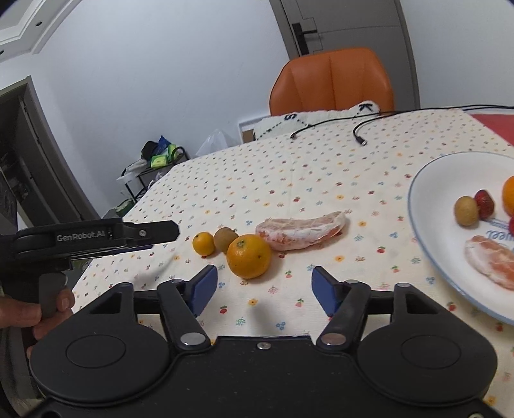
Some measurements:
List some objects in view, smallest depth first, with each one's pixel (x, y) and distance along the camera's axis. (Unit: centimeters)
brown round fruit: [466, 208], 14.8 cm
orange fruit: [249, 256], 19.4 cm
peeled pomelo segment: [281, 234], 20.9 cm
brown round fruit: [224, 236], 23.3 cm
orange fruit: [203, 243], 24.0 cm
orange leather chair: [341, 79], 74.6 cm
gray door: [306, 27], 119.8 cm
white plastic bag: [218, 140], 156.0 cm
black metal rack: [179, 155], 178.8 cm

